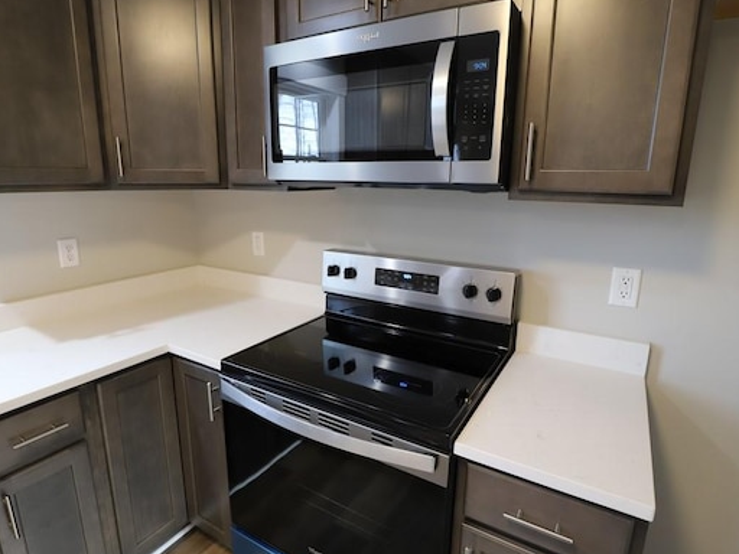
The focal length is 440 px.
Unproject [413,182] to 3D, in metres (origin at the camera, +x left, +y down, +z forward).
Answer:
(-0.12, -0.25, 1.19)

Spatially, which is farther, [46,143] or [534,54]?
[46,143]

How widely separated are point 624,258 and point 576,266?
13cm

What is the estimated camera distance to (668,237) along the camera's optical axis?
1.26 meters

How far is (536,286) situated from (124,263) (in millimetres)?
1708

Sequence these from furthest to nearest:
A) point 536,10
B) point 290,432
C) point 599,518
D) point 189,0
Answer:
point 189,0
point 290,432
point 536,10
point 599,518

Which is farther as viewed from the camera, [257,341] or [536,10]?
[257,341]

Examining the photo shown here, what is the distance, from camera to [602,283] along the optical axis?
1.36m

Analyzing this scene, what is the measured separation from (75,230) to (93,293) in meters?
0.27

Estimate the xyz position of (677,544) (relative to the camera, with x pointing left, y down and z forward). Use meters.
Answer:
(-0.95, 0.83, 1.42)

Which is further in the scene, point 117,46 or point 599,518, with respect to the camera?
point 117,46

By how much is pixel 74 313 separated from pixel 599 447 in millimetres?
1882

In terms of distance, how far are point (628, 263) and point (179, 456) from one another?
63.8 inches

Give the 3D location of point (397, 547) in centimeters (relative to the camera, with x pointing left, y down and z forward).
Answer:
(-7, 69, 113)

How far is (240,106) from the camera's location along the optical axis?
4.96 feet

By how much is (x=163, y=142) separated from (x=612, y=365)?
164 centimetres

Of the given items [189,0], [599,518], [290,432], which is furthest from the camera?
[189,0]

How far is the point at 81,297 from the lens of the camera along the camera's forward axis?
177 centimetres

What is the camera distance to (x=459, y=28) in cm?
106

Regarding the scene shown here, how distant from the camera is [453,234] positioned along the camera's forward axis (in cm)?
156

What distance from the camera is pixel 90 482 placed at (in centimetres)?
134

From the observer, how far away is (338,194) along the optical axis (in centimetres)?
177

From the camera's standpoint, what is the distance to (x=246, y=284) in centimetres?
210
